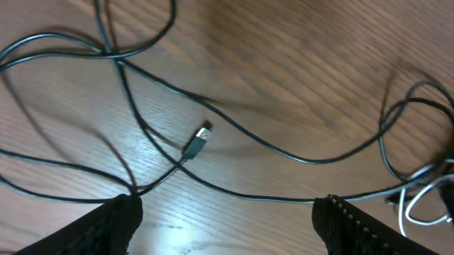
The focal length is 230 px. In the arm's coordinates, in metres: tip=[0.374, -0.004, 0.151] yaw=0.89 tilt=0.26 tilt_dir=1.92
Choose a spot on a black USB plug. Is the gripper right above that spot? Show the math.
Black USB plug: pixel (194, 145)
Spot straight below the gripper: (207, 125)
Gap right in the picture: about -0.014 m
Gap up in the picture: about -0.021 m
Picture right, in the arm's axes = (cos(yaw), sin(yaw)) = (cos(0.89), sin(0.89)) = (0.629, 0.777)
Picture up, in the arm's axes = (-sin(yaw), cos(yaw)) = (-0.777, 0.629)
Move = gap right * picture right + gap up * picture up = -0.014 * (0.629, 0.777) + (-0.021) * (-0.777, 0.629) = (0.008, -0.024) m
Goal = tip + move = (0.374, -0.004) + (0.008, -0.024) = (0.382, -0.028) m
Length of the move = sqrt(0.008^2 + (-0.024)^2) = 0.025 m
Lined up (within 0.02 m)? 0.025 >= 0.02, so no
